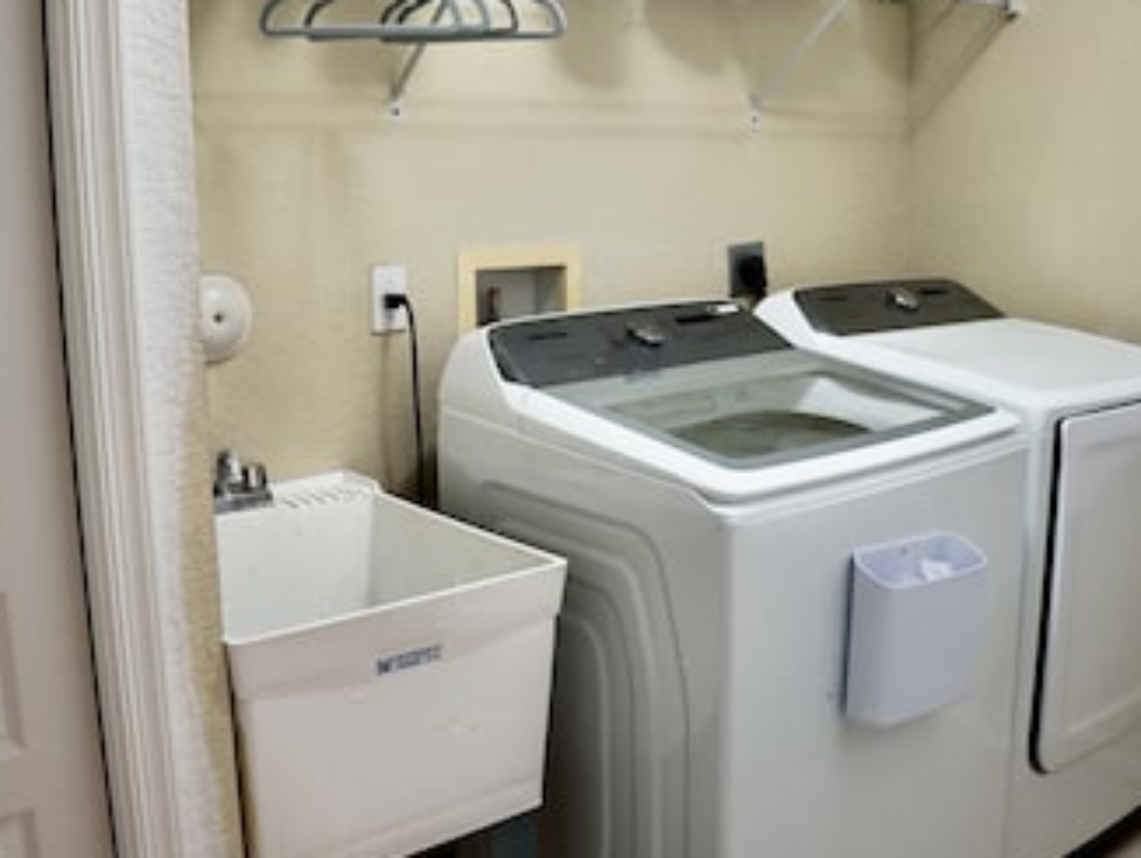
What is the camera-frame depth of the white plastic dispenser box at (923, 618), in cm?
181.4
